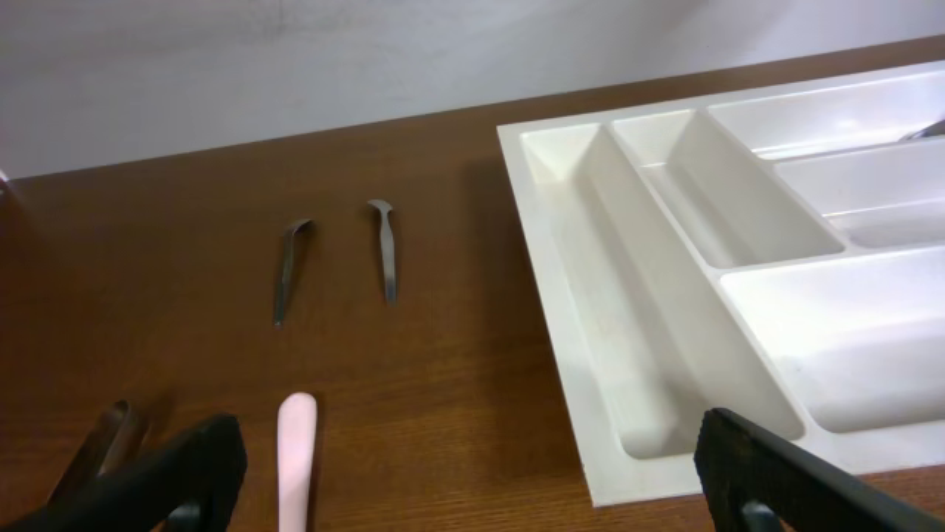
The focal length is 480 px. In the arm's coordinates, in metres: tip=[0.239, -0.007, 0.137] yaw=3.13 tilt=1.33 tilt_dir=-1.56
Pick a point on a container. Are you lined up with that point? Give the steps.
Container: pixel (592, 281)
Going straight down, the gripper lands: below the picture
Gap right in the picture ≈ 0.068 m
Gap up in the picture ≈ 0.201 m
Picture right, in the arm's axes = (cos(yaw), sin(yaw)) = (cos(3.13), sin(3.13)) = (-1.000, 0.012)
Picture up, in the arm's axes = (-sin(yaw), cos(yaw)) = (-0.012, -1.000)
Move = gap right · picture right + gap up · picture up = 0.068 · (-1.000, 0.012) + 0.201 · (-0.012, -1.000) = (-0.070, -0.200) m
Target = tip + move = (0.239, -0.007) + (-0.070, -0.200) = (0.169, -0.207) m
Distance to move = √((-0.070)² + (-0.200)²) = 0.212 m
Lined up (within 0.02 m)? 0.212 ≥ 0.02, so no
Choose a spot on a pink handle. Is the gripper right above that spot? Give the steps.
Pink handle: pixel (296, 452)
Going straight down, the gripper lands: below the picture
Gap right in the picture ≈ -0.111 m
Gap up in the picture ≈ 0.080 m
Picture right, in the arm's axes = (cos(yaw), sin(yaw)) = (cos(3.13), sin(3.13)) = (-1.000, 0.012)
Picture up, in the arm's axes = (-sin(yaw), cos(yaw)) = (-0.012, -1.000)
Move = gap right · picture right + gap up · picture up = -0.111 · (-1.000, 0.012) + 0.080 · (-0.012, -1.000) = (0.110, -0.081) m
Target = tip + move = (0.239, -0.007) + (0.110, -0.081) = (0.349, -0.088) m
Distance to move = √(0.110² + (-0.081)²) = 0.137 m
Lined up (within 0.02 m)? 0.137 ≥ 0.02, so no
